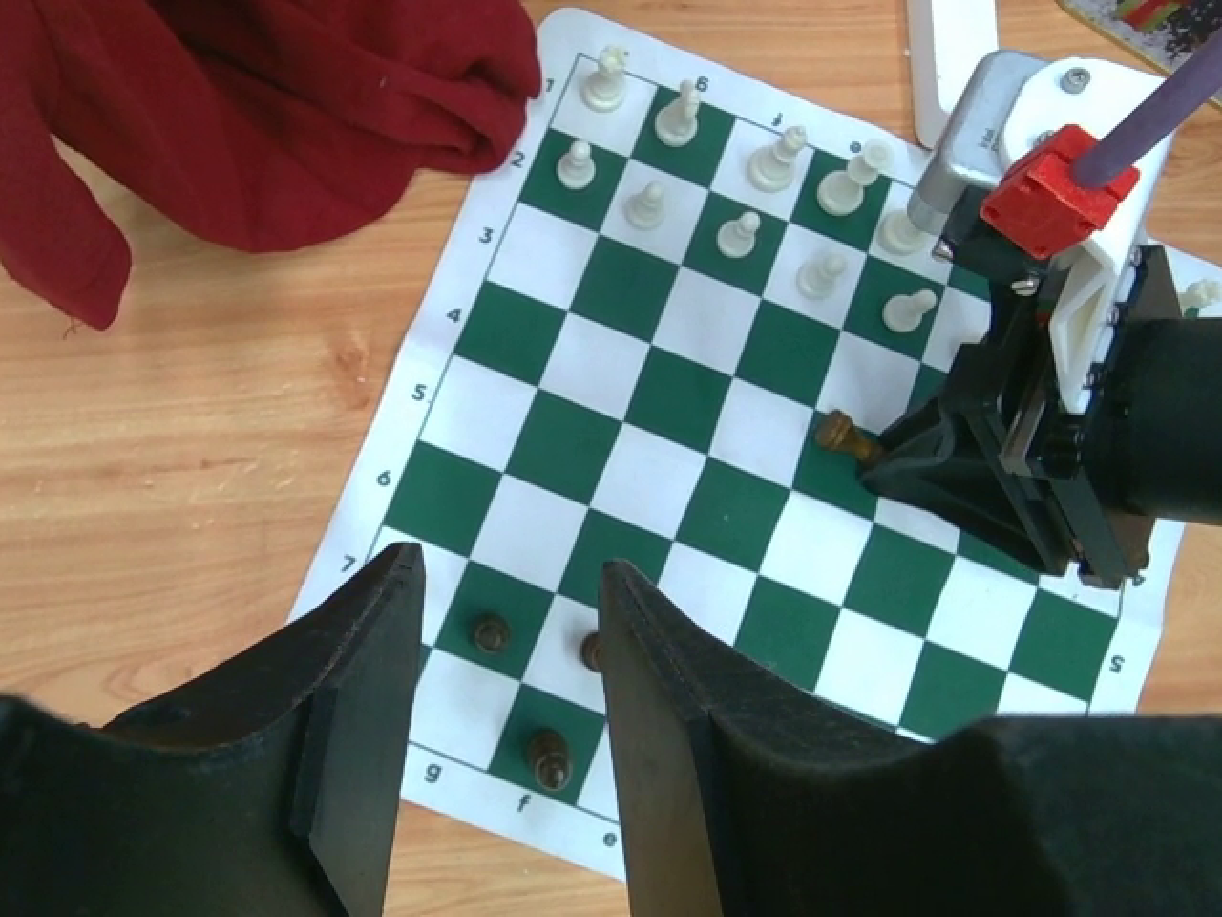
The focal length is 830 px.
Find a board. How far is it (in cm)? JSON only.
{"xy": [676, 400], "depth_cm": 34.0}
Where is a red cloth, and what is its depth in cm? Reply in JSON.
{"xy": [165, 98], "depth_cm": 23.3}
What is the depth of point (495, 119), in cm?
32.0
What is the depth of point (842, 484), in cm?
34.0
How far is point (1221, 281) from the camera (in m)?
0.362
